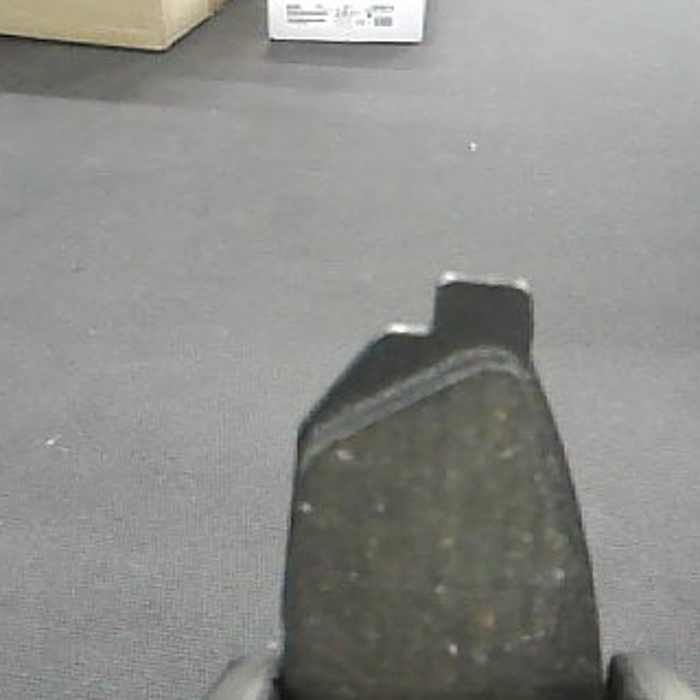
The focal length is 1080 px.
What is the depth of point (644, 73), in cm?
93.0
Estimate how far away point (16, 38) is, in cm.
97.1
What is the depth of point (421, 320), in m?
0.622
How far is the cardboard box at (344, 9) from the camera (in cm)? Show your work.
Actual size ≈ 13.9 cm
Endpoints: (267, 9), (425, 9)
Size in pixels = 425 - 267 = 158 px
Distance from the camera = focal length × actual size / size in pixels = 1080 × 13.9 / 158 = 95.0 cm
